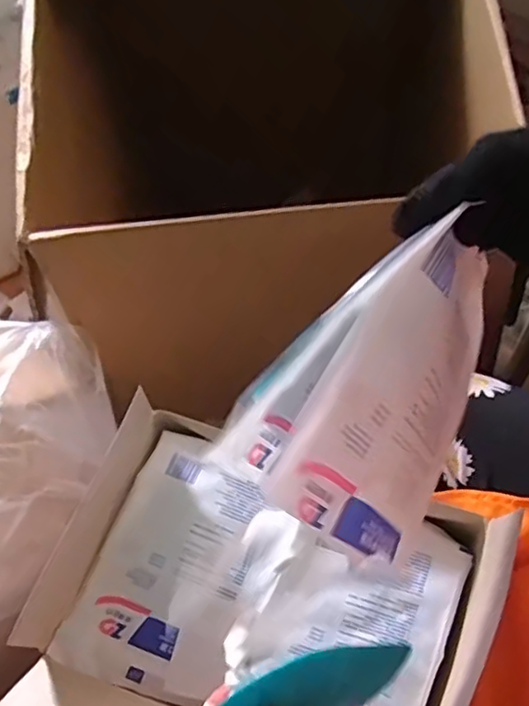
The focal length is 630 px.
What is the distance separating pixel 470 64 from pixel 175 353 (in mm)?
395

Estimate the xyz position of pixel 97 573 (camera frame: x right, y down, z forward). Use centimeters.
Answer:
(-11.6, 16.0, 42.7)

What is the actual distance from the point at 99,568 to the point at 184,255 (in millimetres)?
257

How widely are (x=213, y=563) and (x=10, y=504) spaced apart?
0.473 ft

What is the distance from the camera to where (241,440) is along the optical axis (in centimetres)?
28.6

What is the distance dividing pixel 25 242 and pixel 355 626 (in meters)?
0.39

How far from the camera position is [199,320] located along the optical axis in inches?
22.34

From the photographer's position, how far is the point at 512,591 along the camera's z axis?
38.6cm

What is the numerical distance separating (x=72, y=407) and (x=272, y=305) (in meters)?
0.18

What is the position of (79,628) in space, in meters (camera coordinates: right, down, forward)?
(-0.127, 0.194, 0.412)

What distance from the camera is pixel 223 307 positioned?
22.21 inches

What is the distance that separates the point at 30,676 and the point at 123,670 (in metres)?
0.06

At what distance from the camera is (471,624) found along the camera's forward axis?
1.261 feet

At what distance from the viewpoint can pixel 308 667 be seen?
27.7cm

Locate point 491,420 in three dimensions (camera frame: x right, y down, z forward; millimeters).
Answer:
(170, 56, 452)

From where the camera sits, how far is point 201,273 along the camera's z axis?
553 millimetres

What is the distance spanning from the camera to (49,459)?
471 millimetres

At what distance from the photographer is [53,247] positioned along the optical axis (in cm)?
54.0
